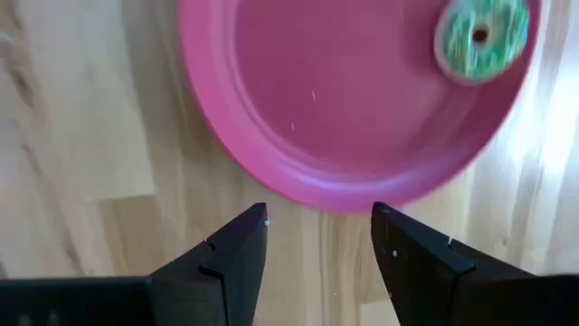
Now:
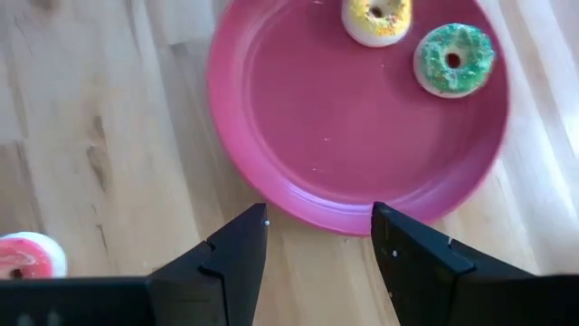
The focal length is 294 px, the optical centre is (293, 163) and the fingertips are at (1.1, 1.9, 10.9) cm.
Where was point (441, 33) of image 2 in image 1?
[483, 2]
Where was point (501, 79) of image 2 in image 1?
[516, 77]
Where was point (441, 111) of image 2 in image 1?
[444, 92]
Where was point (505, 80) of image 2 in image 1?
[520, 79]
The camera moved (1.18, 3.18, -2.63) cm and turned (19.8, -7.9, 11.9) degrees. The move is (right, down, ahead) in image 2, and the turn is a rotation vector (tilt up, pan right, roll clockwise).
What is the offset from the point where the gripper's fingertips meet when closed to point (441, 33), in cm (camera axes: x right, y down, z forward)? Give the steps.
Match in image 1: (483, 2)
Lens distortion: small
With the camera's turn undone = (483, 2) rotated by (-19.8, 7.9, -11.9) degrees = (487, 72)
Disparity in x = 487 - 441 = 46 px
Pixels from centre = 487 - 293 = 194 px
Depth = (focal length · move right - pixels from centre · move ahead) / disparity = (294 · 1.18 - 194 · (-2.63)) / 46 = (346.92 - (-510.22)) / 46 = 857.14 / 46 = 18.6 cm
Right of the camera ≈ 9.5 cm
Down from the camera ≈ -8.3 cm
From the fingertips = (right, down, depth) - fingertips = (9.5, -8.3, 18.6) - (1.1, 1.9, 10.9) = (8.4, -10.2, 7.7) cm
Between the fingers? no
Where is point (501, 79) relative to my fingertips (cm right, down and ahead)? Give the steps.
Match in image 1: (516, 77)
Lens distortion: small
With the camera's turn undone = (516, 77) rotated by (-19.8, 7.9, -11.9) degrees = (554, 127)
Disparity in x = 554 - 501 = 53 px
Pixels from centre = 554 - 293 = 261 px
Depth = (focal length · move right - pixels from centre · move ahead) / disparity = (294 · 1.18 - 261 · (-2.63)) / 53 = (346.92 - (-686.43)) / 53 = 1033.35 / 53 = 19.5 cm
Right of the camera ≈ 14.0 cm
Down from the camera ≈ -5.6 cm
From the fingertips = (right, down, depth) - fingertips = (14.0, -5.6, 19.5) - (1.1, 1.9, 10.9) = (12.9, -7.5, 8.6) cm
Between the fingers? no
